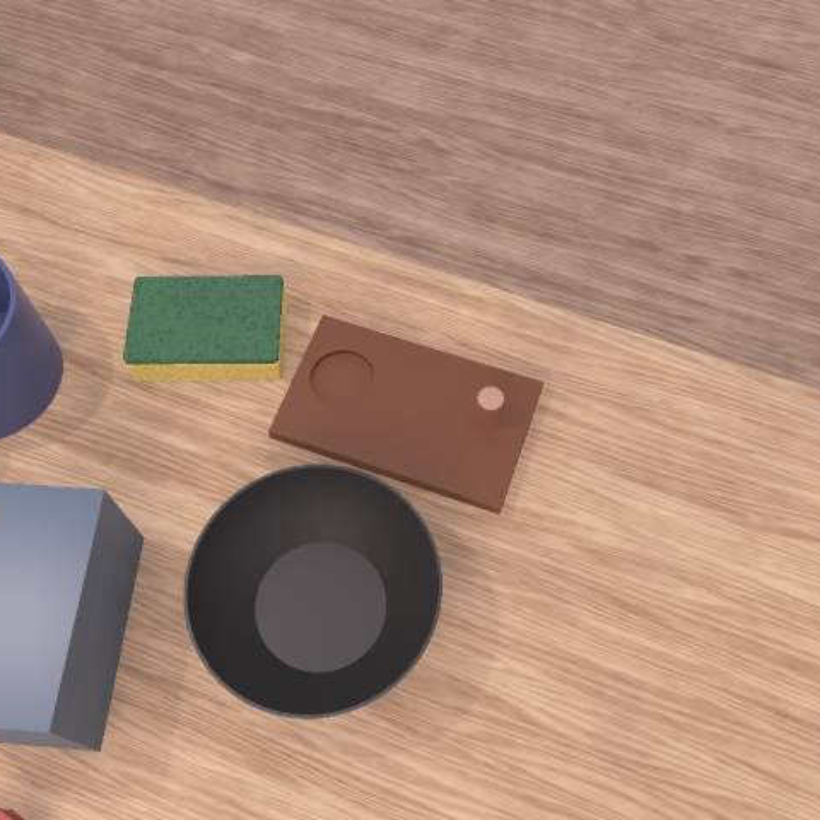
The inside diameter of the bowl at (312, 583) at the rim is 12.7 centimeters.
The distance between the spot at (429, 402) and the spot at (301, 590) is 13.2 centimeters.
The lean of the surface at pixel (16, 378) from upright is 0 degrees.
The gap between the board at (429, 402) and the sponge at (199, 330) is 0.9 centimeters.
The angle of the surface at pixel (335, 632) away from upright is 90 degrees.
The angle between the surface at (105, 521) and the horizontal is 88 degrees.
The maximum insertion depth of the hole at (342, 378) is 0.4 centimeters.
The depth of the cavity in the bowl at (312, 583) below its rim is 4.3 centimeters.
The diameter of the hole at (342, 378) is 3.9 centimeters.
